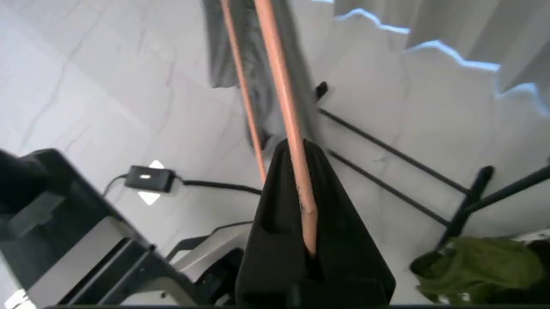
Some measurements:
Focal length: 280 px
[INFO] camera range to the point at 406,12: 48.2 inches
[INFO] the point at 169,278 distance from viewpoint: 15.8 inches
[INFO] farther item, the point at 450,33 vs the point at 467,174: the point at 450,33
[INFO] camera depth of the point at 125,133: 54.0 inches
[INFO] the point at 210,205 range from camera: 45.1 inches
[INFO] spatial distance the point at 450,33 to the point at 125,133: 61.5 inches
